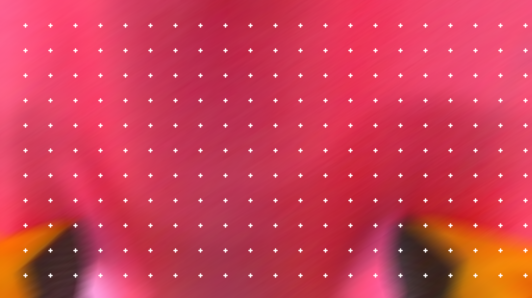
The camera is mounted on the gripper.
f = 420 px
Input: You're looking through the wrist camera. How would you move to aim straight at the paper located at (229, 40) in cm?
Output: 0.2 cm left; 4.7 cm up
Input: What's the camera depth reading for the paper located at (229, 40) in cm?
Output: around 7.4 cm
